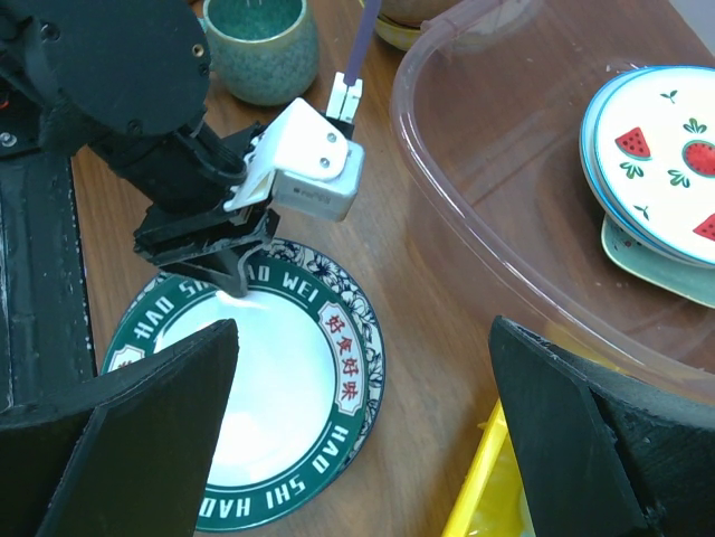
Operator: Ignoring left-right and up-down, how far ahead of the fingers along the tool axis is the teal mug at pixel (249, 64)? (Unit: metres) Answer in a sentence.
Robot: Along the gripper's pointing direction, the teal mug at pixel (249, 64) lies ahead of the fingertips by 0.312 metres.
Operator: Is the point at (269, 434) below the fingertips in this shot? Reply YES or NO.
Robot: YES.
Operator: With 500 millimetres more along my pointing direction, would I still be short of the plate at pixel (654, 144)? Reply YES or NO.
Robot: NO.
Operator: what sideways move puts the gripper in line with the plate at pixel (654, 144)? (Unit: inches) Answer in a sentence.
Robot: To line the gripper up with the plate at pixel (654, 144), it needs to move 10.2 inches right.
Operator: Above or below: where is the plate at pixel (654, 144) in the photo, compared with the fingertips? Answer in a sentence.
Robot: In the photo, the plate at pixel (654, 144) is above the fingertips.
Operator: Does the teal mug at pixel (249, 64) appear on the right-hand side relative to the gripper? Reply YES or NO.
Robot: NO.
